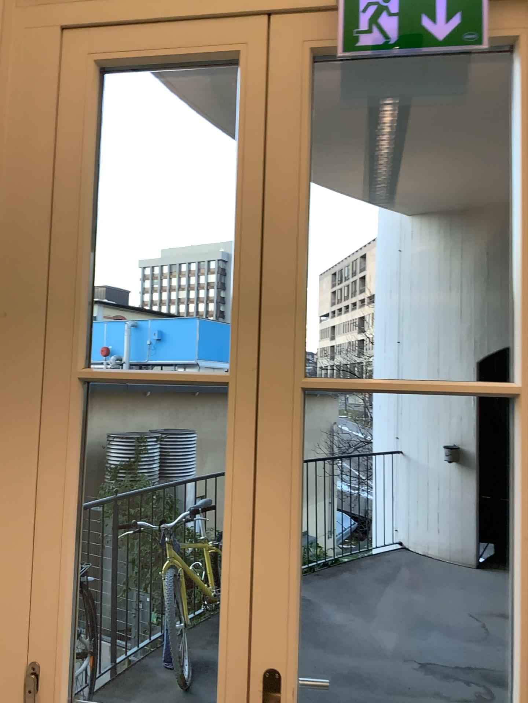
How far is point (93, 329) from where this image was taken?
215cm

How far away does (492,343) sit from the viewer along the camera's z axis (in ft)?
13.9

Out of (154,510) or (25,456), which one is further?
(154,510)

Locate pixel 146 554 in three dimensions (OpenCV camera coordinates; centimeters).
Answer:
(-53, 96, 265)

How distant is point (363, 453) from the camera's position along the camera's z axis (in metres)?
2.71

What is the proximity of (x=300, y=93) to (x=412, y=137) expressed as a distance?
3.09 metres

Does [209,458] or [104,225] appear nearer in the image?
[104,225]

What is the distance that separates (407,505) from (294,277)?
2.17m

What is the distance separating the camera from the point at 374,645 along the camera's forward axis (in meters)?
2.73

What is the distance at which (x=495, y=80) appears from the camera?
11.7 ft

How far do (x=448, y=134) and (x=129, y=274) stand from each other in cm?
278

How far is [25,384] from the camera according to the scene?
1.40m

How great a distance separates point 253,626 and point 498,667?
2834 mm

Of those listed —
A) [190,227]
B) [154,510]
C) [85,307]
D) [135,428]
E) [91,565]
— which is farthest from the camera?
[190,227]

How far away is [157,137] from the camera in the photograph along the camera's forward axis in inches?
105

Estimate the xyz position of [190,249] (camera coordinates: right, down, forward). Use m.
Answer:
(-0.40, -0.51, 3.20)

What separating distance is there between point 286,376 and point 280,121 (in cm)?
59

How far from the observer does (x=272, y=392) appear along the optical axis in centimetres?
131

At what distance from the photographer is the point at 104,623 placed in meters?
2.24

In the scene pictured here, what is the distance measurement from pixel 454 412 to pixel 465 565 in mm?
986

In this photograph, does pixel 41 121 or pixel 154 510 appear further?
pixel 154 510

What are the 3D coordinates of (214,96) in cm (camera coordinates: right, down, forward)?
(-28, -144, 341)

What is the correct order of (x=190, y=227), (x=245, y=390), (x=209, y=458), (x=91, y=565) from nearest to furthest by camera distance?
(x=245, y=390) < (x=91, y=565) < (x=190, y=227) < (x=209, y=458)
